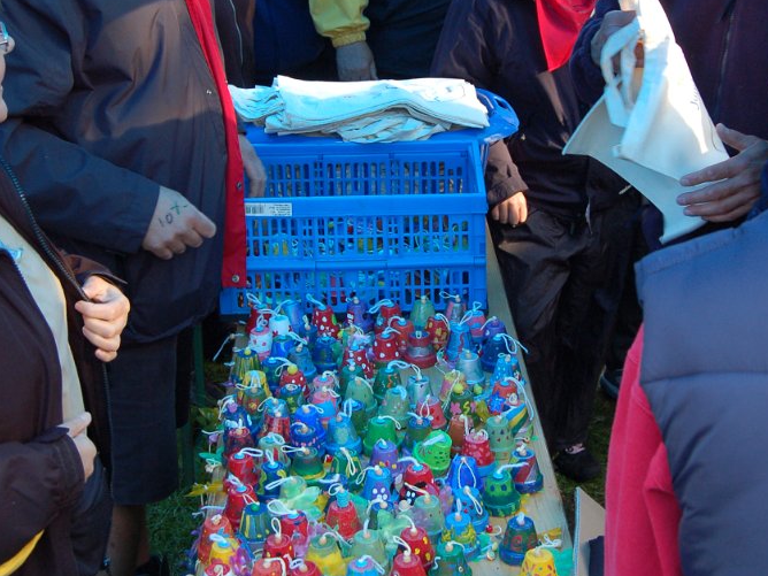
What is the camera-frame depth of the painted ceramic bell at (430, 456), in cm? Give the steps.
Opposite edges: (435, 429), (435, 477)
Physical size parallel to the image plane ≈ 9.5 cm
Apparent size = 477 - 429 = 48 px
Focal length ≈ 1110 px
Depth = focal length · physical size / apparent size = 1110 · 9.5 / 48 = 219.7 cm
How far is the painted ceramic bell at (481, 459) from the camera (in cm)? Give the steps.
Opposite edges: (473, 428), (481, 487)
Physical size parallel to the image plane ≈ 11.9 cm
Apparent size = √((481 - 473)² + (487 - 428)²) = 60 px
Depth = focal length · physical size / apparent size = 1110 · 11.9 / 60 = 220.2 cm
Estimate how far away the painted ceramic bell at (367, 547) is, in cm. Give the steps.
Opposite edges: (350, 547), (387, 558)
Physical size parallel to the image plane ≈ 6.8 cm
Apparent size = √((387 - 350)² + (558 - 547)²) = 39 px
Depth = focal length · physical size / apparent size = 1110 · 6.8 / 39 = 193.5 cm
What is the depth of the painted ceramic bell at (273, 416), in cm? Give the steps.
Opposite edges: (269, 397), (287, 442)
Physical size parallel to the image plane ≈ 9.9 cm
Apparent size = √((287 - 269)² + (442 - 397)²) = 48 px
Depth = focal length · physical size / apparent size = 1110 · 9.9 / 48 = 228.9 cm
